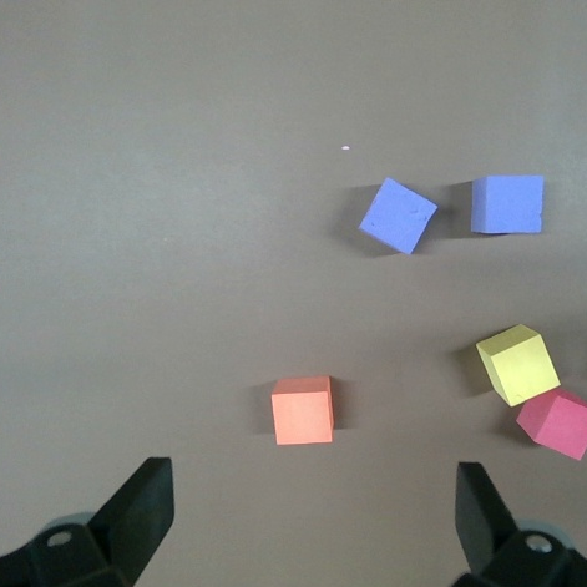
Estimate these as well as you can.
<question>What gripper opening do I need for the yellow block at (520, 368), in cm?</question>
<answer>6.6</answer>
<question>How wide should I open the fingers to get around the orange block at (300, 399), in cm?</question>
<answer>6.6</answer>
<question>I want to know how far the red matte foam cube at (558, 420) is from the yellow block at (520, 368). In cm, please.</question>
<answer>7.7</answer>
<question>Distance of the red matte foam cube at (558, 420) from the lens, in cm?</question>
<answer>53.7</answer>
